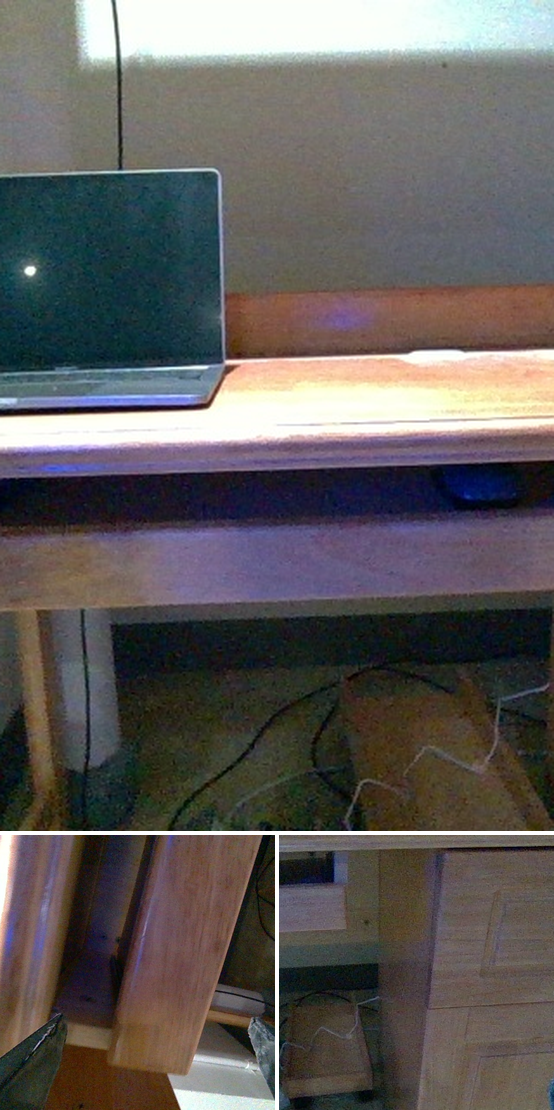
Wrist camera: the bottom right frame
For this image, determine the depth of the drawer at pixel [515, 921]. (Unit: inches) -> 17.3in.
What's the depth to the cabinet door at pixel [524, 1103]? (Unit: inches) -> 24.1in.
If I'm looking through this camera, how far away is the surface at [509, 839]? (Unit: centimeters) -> 37.9cm.
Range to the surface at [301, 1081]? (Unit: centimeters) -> 100.0cm.
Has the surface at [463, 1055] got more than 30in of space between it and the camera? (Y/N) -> N.
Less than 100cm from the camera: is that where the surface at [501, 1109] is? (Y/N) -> Y.
